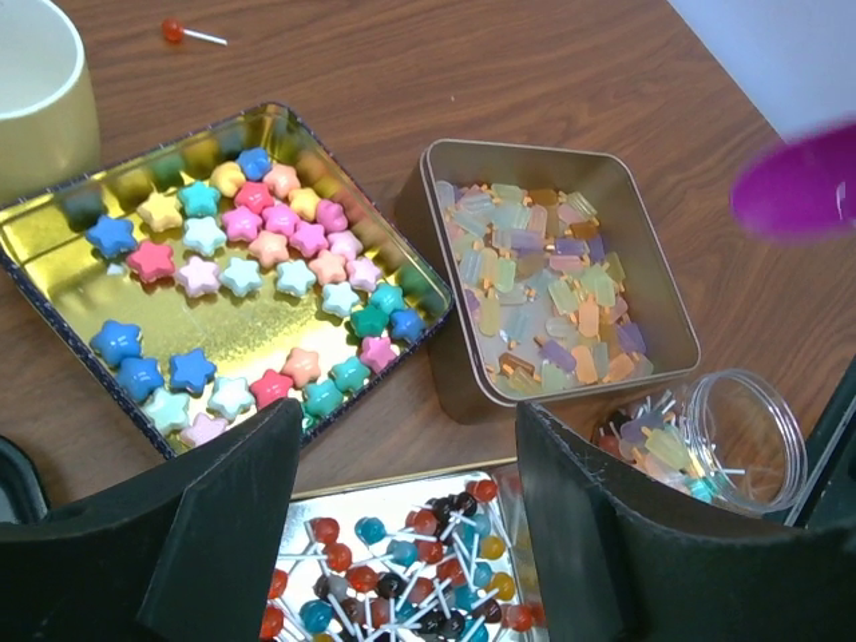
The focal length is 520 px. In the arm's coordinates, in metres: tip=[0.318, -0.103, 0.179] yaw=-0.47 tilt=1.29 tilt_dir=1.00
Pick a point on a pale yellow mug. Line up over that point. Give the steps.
Pale yellow mug: at (48, 119)
Going straight down, the gripper lands at: (315, 486)
Offset right in the picture ≈ -0.138 m
Offset up in the picture ≈ 0.126 m
Picture right, in the arm's axes = (cos(yaw), sin(yaw)) = (cos(-0.47), sin(-0.47)) = (0.892, -0.453)
Picture up, in the arm's axes = (-sin(yaw), cos(yaw)) = (0.453, 0.892)
Move = offset right × picture right + offset up × picture up = -0.138 × (0.892, -0.453) + 0.126 × (0.453, 0.892) = (-0.066, 0.175) m
Goal = tip + move = (0.318, -0.103) + (-0.066, 0.175) = (0.252, 0.072) m
Length of the move = √((-0.066)² + 0.175²) = 0.187 m
Lined up already (within 0.02 m)? 0.187 ≥ 0.02, so no
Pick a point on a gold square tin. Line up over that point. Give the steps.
Gold square tin: at (595, 174)
Going straight down, the gripper lands at: (315, 486)
Offset right in the picture ≈ 0.199 m
Offset up in the picture ≈ 0.255 m
Picture right, in the arm's axes = (cos(yaw), sin(yaw)) = (cos(-0.47), sin(-0.47)) = (0.892, -0.453)
Picture up, in the arm's axes = (-sin(yaw), cos(yaw)) = (0.453, 0.892)
Move = offset right × picture right + offset up × picture up = 0.199 × (0.892, -0.453) + 0.255 × (0.453, 0.892) = (0.293, 0.137) m
Goal = tip + move = (0.318, -0.103) + (0.293, 0.137) = (0.611, 0.034) m
Length of the move = √(0.293² + 0.137²) = 0.323 m
Lined up already (within 0.02 m)? 0.323 ≥ 0.02, so no
